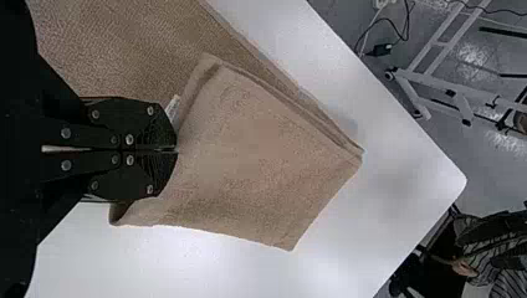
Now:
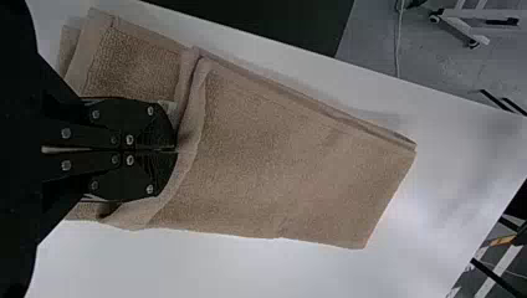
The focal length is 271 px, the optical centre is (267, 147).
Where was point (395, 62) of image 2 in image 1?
hidden
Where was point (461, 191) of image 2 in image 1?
[355, 214]
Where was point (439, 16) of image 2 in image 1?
[393, 74]
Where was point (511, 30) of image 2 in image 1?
[448, 109]
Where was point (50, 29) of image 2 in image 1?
out of view
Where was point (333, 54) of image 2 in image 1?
hidden
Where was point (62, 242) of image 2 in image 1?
out of view
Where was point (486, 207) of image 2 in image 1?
[382, 251]
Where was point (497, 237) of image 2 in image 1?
out of view
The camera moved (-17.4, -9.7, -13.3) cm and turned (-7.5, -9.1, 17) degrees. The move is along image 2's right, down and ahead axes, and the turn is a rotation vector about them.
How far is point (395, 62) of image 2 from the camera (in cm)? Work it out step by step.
Same point in image 1: hidden, so can't triangulate
Depth ≈ 141.5 cm
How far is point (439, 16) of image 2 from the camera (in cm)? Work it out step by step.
Same point in image 1: (393, 74)
Lens distortion: small
Without the rotation = (393, 74) rotated by (7.5, 9.1, -17) degrees = (421, -20)
Shift in y = -20 − 16 = -36 px
Pixels from centre = -20 − 147 = -167 px
Depth = (focal length × move down − pixels from centre × move ahead) / shift = (271 × (-9.7) − (-167) × (-13.3)) / (-36) = (-2628.7 − 2221.1) / (-36) = -4849.8 / (-36) = 134.7 cm
